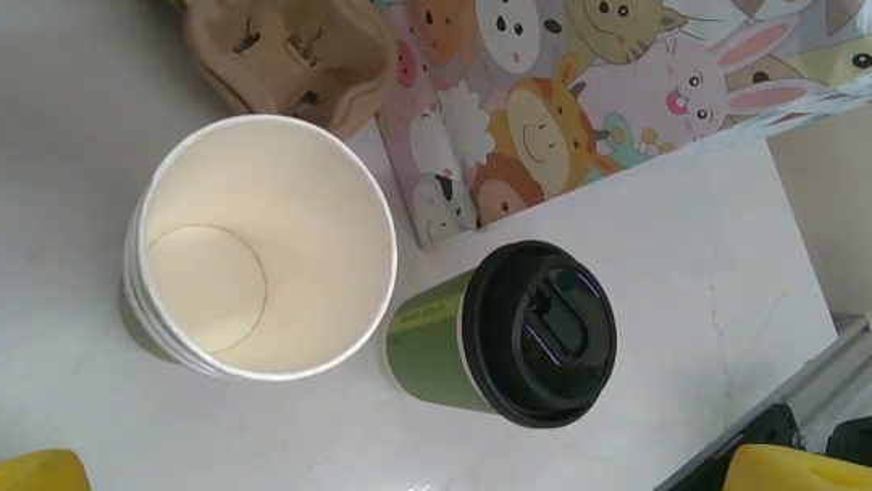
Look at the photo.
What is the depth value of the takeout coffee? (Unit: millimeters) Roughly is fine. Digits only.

274

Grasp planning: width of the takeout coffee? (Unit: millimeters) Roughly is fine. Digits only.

116

